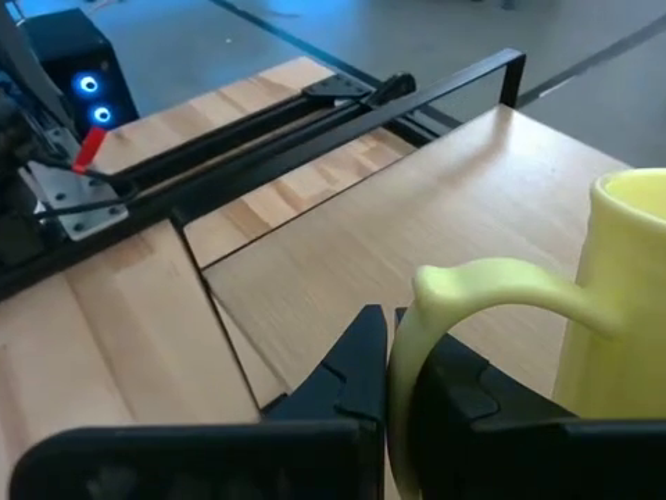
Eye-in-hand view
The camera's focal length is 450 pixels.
In the comparison between the spot at (579, 114) and the spot at (228, 57), the closer to the camera is the spot at (579, 114).
In the comparison between the spot at (342, 45) and the spot at (95, 413), the closer to the camera is the spot at (95, 413).
In the comparison between the spot at (33, 42) and the spot at (644, 250), the closer to the camera is the spot at (644, 250).
